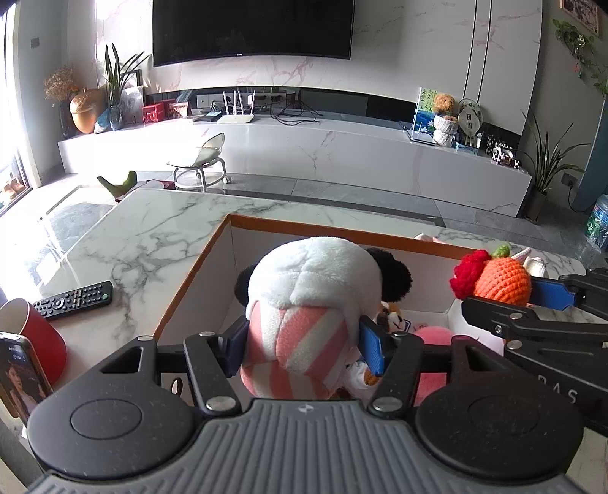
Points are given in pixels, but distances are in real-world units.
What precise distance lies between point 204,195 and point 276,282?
50.8 cm

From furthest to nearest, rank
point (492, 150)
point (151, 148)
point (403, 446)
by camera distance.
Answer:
point (151, 148) → point (492, 150) → point (403, 446)

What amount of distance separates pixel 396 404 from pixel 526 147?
2.12 meters

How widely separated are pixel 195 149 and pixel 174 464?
140.5 cm

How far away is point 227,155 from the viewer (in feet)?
5.00

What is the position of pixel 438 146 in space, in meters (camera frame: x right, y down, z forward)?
(0.725, -0.585, 1.348)

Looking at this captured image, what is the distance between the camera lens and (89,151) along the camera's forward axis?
5.073 ft

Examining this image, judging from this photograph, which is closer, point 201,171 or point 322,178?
point 201,171

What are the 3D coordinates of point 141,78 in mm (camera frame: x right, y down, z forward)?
(-1152, -1237, 1465)

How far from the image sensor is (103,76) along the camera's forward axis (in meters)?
1.42

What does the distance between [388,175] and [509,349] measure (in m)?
1.50

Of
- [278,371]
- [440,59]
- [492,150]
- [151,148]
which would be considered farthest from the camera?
[151,148]

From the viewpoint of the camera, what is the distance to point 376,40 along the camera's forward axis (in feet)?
3.97

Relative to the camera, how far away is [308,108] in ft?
5.16

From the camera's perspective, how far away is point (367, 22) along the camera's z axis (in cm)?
114.4

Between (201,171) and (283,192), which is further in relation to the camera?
(283,192)

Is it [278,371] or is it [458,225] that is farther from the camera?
[458,225]

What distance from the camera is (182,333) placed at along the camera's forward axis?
8.77 inches

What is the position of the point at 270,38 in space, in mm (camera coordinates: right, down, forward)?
(-186, -1153, 1188)

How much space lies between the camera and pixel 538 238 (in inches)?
51.37

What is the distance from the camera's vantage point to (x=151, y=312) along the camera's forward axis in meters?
0.33

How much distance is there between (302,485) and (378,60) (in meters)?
1.73

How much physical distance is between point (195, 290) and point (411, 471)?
237 millimetres
